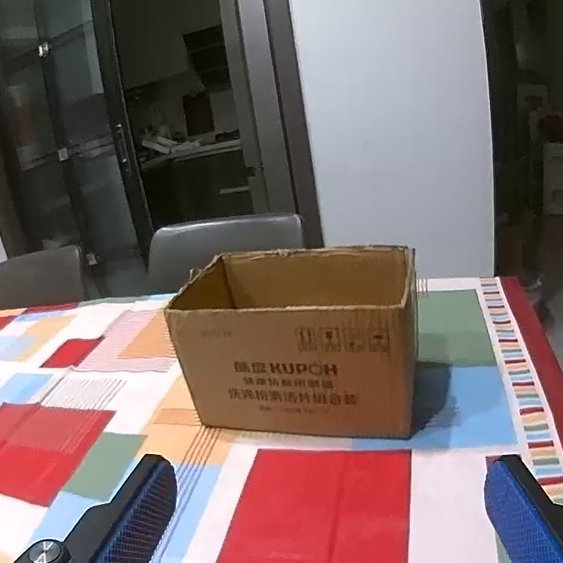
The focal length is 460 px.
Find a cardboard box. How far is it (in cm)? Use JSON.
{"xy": [285, 340], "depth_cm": 40.4}
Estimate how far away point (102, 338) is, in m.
0.734
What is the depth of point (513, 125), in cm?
317.0
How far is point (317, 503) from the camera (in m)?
0.388
